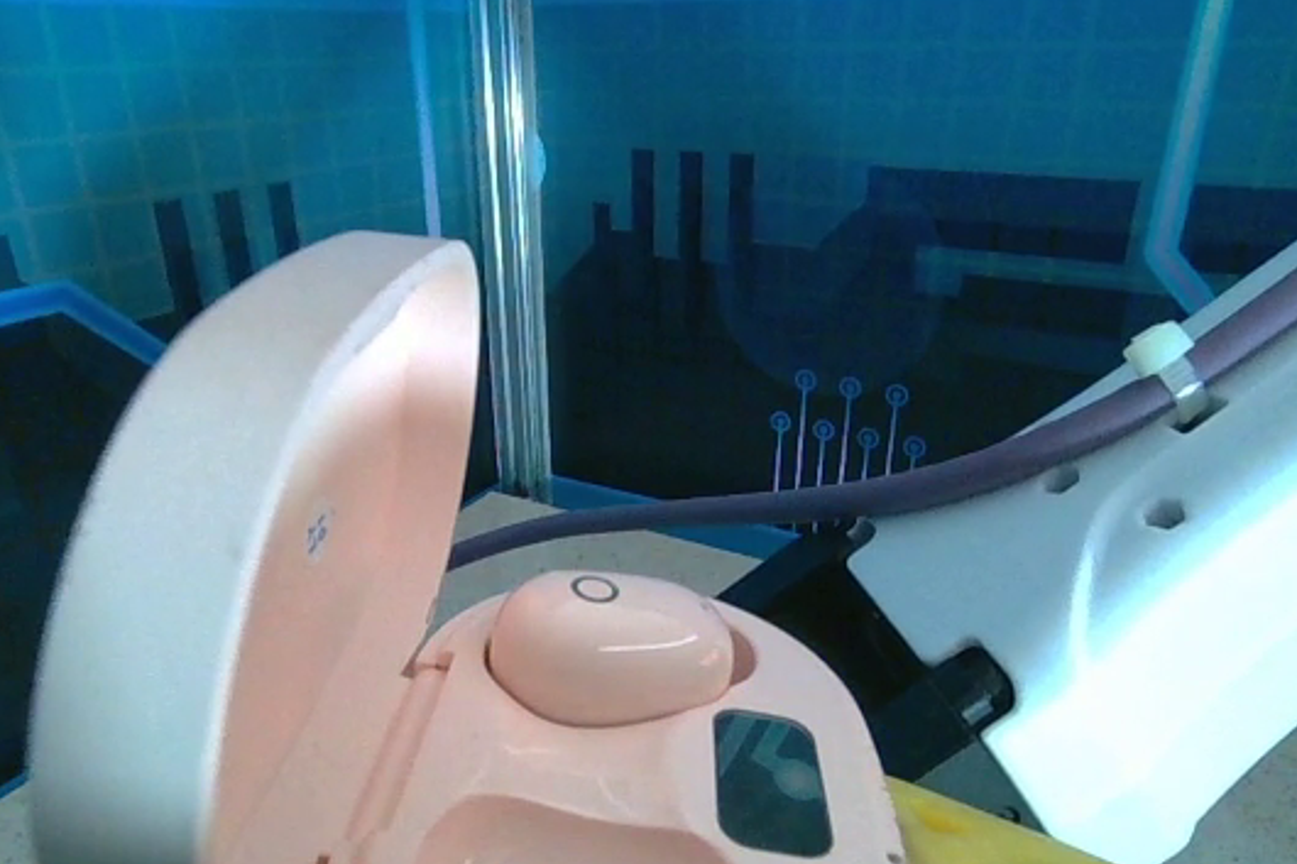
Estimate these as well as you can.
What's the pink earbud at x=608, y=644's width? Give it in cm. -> 2.1 cm
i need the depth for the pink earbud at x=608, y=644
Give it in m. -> 0.077 m
